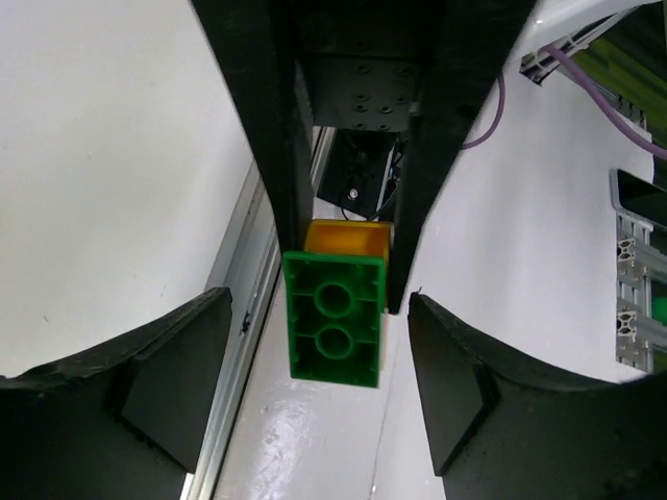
Query: Depth check: which is nearer the camera, the surface at (359, 379) or the surface at (164, 399)?
Result: surface at (164, 399)
Query: Depth check: which is nearer the camera, the surface at (23, 302) or the green lego seen at (336, 318)?
Result: green lego seen at (336, 318)
Query: Depth check: which is nearer the camera, the surface at (566, 257) or the surface at (277, 25)?
Result: surface at (277, 25)
Query: Depth check: which is nearer the camera, the surface at (448, 429) or the surface at (331, 182)?
Result: surface at (448, 429)
Query: what is distance between the surface at (164, 399) and the green lego seen at (336, 318)
Give it in cm. Number only.
Result: 6.2
Query: The surface at (448, 429) from the surface at (566, 257), distance? Give it in cm. Number only.
Result: 58.9
Query: What is the Euclidean distance between the surface at (331, 182) and the surface at (277, 25)? Give it in cm. Number only.
Result: 34.8
